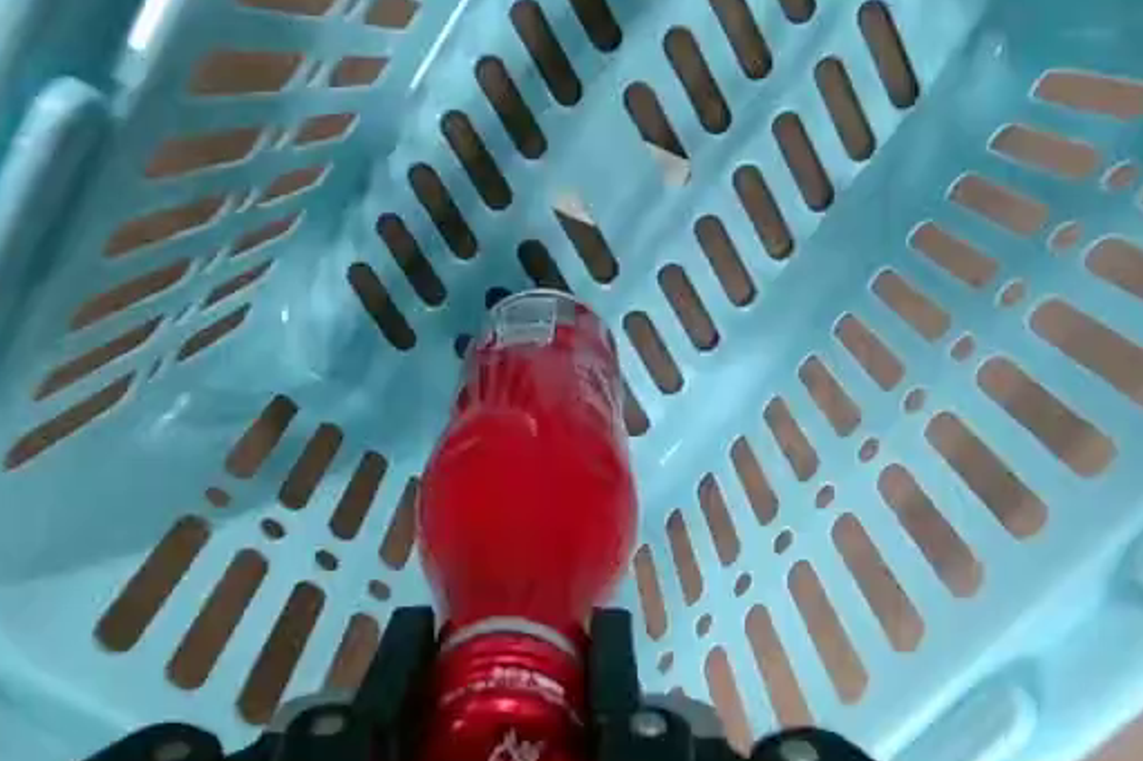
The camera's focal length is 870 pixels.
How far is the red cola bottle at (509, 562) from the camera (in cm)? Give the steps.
Real span ≈ 3.8 cm
Opposite edges: (423, 562), (625, 562)
Apparent span = 625 - 423 = 202 px
Depth = focal length × real span / apparent span = 870 × 3.8 / 202 = 16.4 cm
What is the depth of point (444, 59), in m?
0.295
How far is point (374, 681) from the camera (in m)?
0.124
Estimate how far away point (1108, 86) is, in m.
0.244
